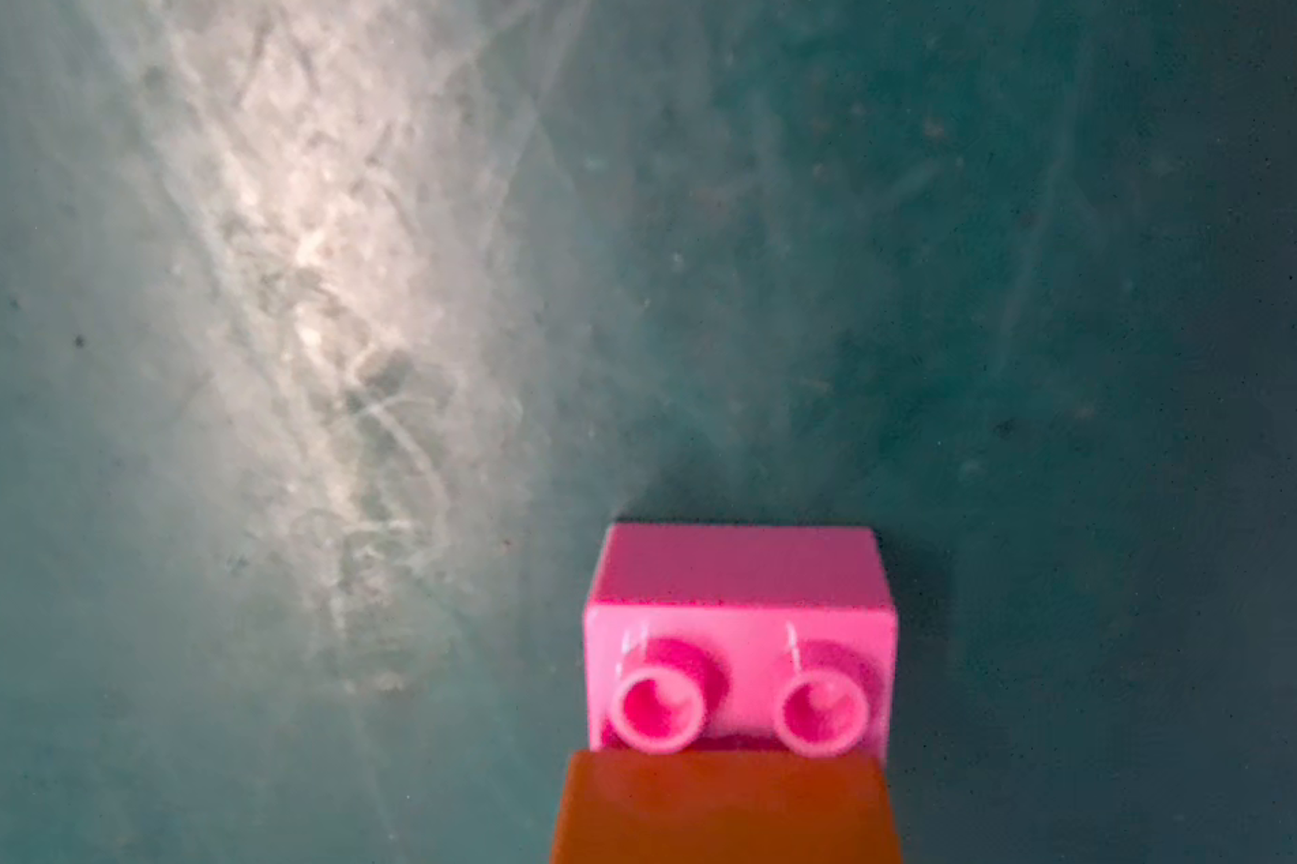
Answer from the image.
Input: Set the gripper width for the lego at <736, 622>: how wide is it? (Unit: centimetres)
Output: 3.2 centimetres wide.
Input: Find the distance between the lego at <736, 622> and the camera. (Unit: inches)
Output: Around 3.6 inches.
